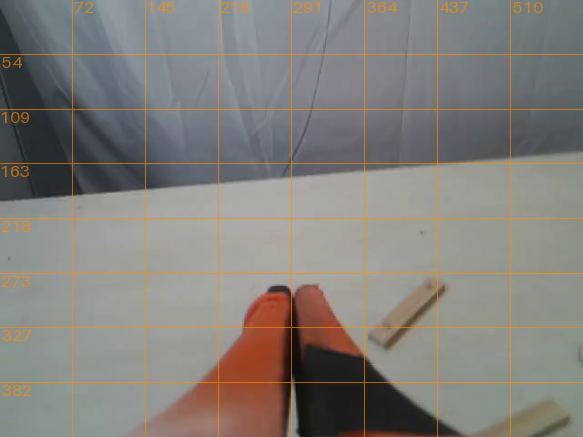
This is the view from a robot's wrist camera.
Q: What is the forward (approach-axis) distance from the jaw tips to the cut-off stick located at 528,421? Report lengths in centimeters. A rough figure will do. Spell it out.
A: fourteen centimetres
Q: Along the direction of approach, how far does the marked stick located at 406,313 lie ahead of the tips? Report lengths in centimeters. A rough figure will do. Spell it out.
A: twenty-six centimetres
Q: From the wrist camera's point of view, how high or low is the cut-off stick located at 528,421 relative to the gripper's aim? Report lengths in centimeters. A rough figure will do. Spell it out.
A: down nineteen centimetres
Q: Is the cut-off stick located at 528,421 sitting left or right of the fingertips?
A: right
